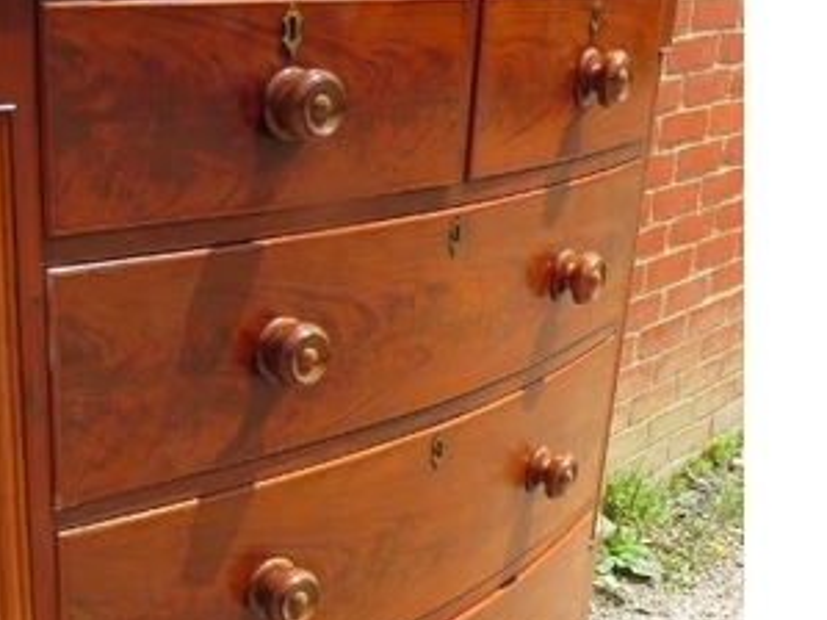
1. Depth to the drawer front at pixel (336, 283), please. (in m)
2.155 m
